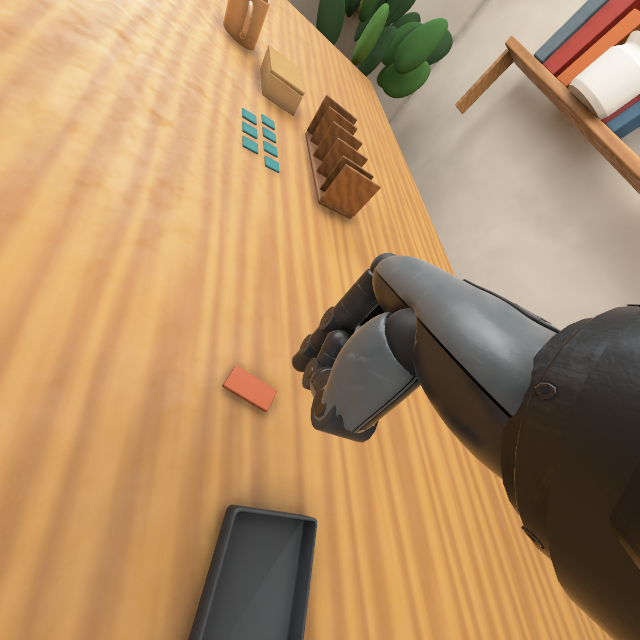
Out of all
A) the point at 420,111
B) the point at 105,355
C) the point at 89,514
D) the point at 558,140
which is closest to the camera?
the point at 89,514

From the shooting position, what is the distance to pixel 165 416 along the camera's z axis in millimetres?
238

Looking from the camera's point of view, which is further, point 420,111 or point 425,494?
point 420,111

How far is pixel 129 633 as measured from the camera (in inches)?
6.90

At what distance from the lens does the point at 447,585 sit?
1.109ft

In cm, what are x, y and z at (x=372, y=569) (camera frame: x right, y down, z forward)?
(6.1, 29.0, 29.0)

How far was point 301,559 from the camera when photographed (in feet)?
0.807

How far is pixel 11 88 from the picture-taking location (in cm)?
28.2

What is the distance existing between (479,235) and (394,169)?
107.0cm

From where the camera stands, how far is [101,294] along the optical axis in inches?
9.82

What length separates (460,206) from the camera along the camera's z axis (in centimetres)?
183.7

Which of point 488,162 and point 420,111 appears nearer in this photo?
point 488,162

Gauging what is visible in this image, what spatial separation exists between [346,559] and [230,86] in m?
0.857

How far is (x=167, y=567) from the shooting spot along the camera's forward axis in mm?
198

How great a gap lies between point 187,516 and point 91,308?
21.2 centimetres

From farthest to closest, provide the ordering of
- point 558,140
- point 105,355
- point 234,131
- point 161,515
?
point 558,140 > point 234,131 > point 105,355 > point 161,515

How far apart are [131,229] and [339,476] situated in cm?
39.2

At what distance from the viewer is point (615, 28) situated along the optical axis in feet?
3.607

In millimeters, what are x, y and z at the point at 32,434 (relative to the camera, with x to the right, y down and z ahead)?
(-216, 86, 187)

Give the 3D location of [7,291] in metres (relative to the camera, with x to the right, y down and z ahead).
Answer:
(-0.266, -0.024, 0.212)

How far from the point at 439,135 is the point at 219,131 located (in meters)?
2.314

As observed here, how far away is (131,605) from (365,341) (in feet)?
0.878
